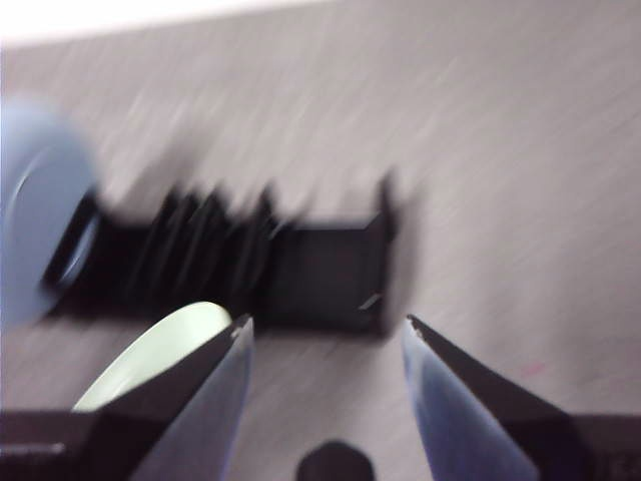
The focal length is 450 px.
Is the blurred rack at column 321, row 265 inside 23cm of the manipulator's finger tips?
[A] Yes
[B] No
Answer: [B]
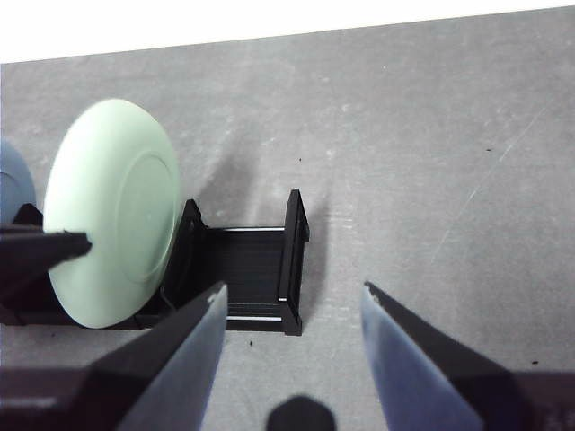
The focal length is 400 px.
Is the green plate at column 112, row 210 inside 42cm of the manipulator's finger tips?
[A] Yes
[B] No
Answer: [A]
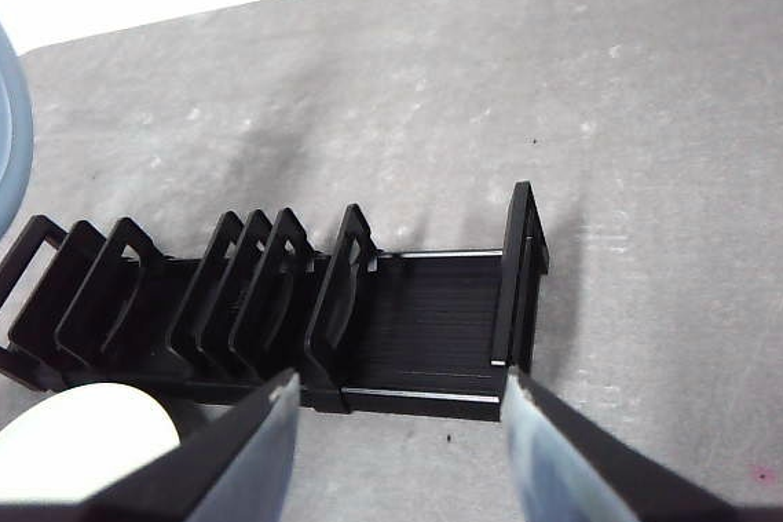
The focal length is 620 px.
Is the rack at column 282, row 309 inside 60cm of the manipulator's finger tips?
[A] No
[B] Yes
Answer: [B]
